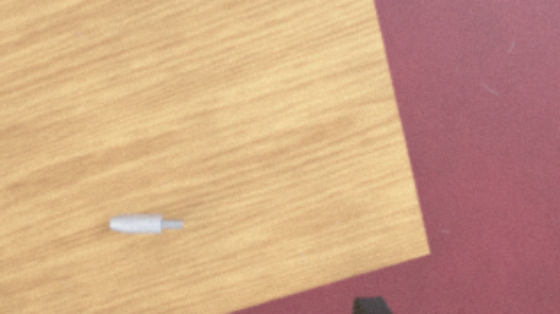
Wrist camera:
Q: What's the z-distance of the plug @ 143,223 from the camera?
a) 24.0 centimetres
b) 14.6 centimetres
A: a
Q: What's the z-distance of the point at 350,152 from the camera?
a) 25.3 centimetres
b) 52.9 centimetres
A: a
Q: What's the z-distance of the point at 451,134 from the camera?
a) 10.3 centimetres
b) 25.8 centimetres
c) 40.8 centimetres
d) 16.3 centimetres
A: b
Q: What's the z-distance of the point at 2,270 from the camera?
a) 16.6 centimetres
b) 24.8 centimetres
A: b
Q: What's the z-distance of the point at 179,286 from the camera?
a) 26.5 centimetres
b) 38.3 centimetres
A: a
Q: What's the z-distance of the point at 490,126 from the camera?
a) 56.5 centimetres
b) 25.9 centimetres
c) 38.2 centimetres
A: b
